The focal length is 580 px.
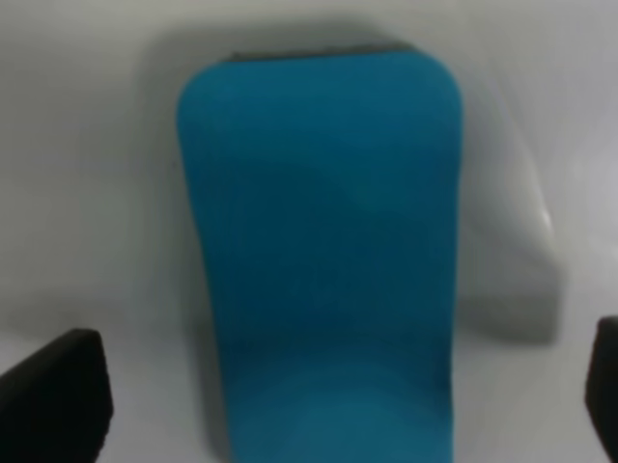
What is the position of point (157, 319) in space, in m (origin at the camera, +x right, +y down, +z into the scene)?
(-0.037, 0.020, 0.140)

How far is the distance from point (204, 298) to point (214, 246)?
0.018 metres

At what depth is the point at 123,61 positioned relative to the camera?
123 mm

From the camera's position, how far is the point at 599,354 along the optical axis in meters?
0.106

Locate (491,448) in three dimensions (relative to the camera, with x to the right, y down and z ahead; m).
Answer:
(0.044, 0.054, 0.148)

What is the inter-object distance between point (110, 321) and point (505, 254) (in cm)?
9.4

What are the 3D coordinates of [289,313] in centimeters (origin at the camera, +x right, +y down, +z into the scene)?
(-0.6, 1.8, 13.4)

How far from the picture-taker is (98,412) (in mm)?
88

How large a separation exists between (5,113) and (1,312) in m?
0.048

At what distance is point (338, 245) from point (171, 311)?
0.144 feet

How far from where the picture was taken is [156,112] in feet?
0.411

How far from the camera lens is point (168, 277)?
0.448 feet

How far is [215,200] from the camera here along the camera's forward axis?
12.6 cm

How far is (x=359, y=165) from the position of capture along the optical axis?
0.123m

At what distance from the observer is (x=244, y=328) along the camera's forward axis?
0.135 metres

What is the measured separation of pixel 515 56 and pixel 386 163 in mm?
34

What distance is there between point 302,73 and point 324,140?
0.014 metres

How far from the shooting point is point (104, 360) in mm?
127
